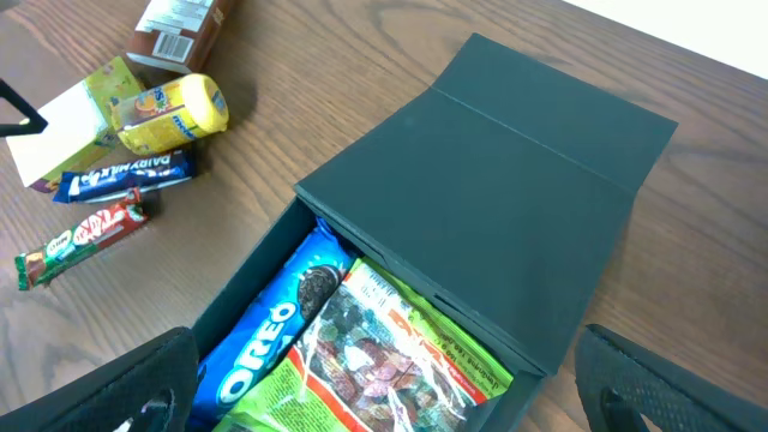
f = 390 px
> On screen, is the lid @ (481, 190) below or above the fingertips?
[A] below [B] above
B
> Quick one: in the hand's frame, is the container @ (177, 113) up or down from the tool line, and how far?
0.8 cm up.
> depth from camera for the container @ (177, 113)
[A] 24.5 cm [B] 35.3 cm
B
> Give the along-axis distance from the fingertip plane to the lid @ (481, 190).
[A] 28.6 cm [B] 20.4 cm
B
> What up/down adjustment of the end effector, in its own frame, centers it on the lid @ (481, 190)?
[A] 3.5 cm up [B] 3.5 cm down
B
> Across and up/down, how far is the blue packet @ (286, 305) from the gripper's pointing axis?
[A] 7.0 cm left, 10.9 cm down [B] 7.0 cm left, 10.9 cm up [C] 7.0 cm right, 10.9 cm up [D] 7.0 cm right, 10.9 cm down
A
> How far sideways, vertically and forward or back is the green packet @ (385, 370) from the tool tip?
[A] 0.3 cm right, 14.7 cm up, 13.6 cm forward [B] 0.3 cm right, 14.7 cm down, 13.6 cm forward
B
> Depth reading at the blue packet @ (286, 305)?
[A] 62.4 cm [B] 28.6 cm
B
